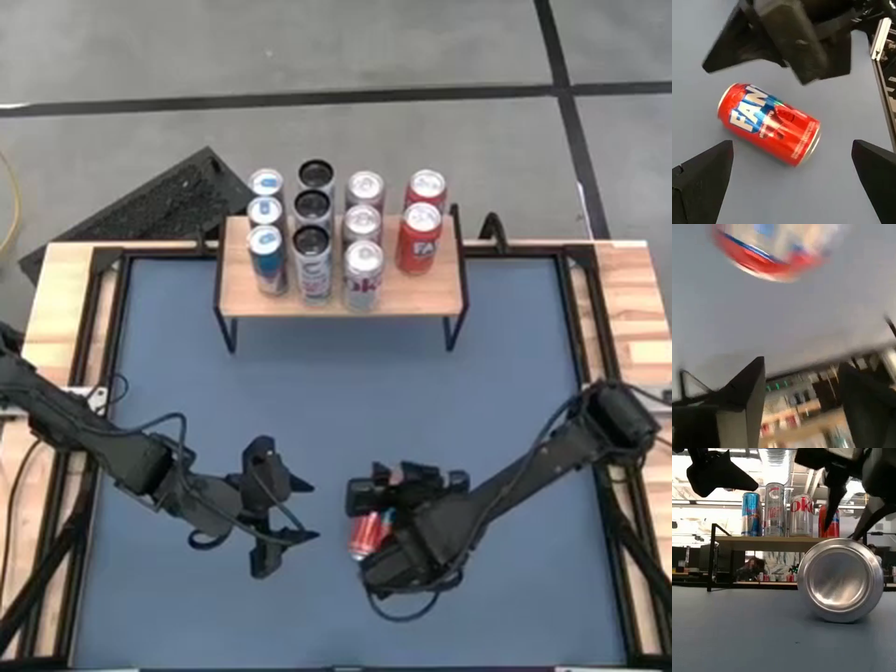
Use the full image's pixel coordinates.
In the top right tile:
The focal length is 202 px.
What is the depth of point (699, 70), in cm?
33.9
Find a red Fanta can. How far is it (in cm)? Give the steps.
Pixel: (769, 124)
Edge pixels: (755, 145), (780, 100)
Apparent size = sqrt((780 - 755)^2 + (145 - 100)^2) = 51 px
Real size: about 6.1 cm
Depth = focal length * real size / apparent size = 202 * 6.1 / 51 = 24.2 cm
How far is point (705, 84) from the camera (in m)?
0.33
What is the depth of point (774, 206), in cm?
24.6
